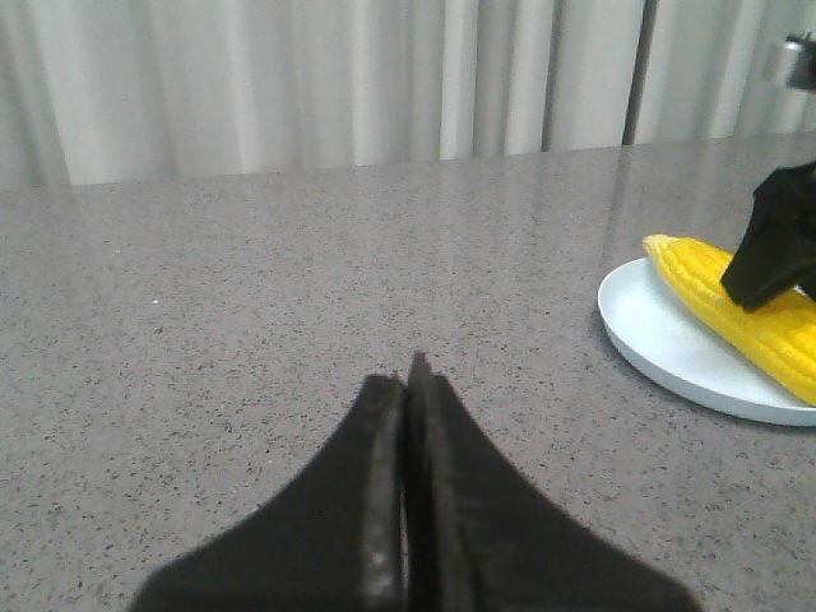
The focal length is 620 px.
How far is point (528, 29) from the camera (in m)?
0.731
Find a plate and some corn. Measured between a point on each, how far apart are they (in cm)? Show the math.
Plate: at (655, 332), depth: about 42.3 cm
Corn: at (774, 334), depth: about 36.0 cm
Offset across the image: about 4.2 cm
Depth offset = 42.3 - 36.0 = 6.3 cm
Distance = sqrt(offset across the image^2 + depth offset^2) = sqrt(4.2^2 + 6.3^2) = 7.6 cm
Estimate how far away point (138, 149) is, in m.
0.692
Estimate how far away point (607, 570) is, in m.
0.062
